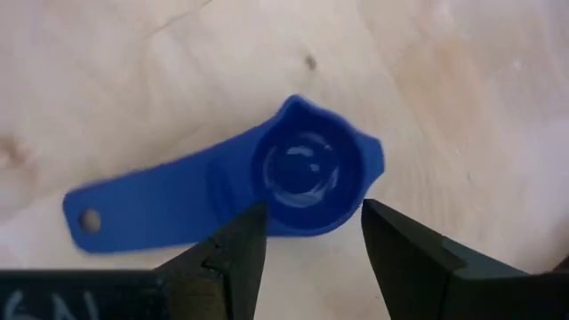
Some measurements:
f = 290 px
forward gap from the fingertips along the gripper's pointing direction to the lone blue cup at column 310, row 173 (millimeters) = 19
